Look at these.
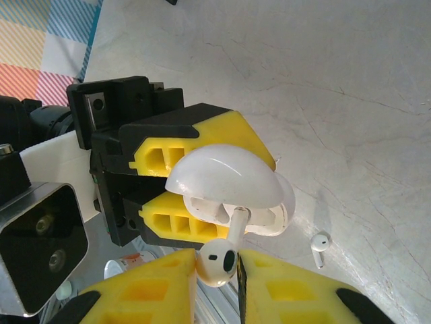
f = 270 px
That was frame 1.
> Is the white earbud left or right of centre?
Right.
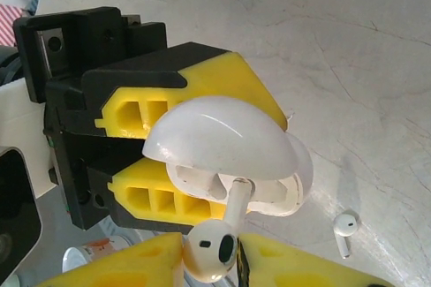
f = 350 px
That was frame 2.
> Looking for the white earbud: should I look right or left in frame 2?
Right.
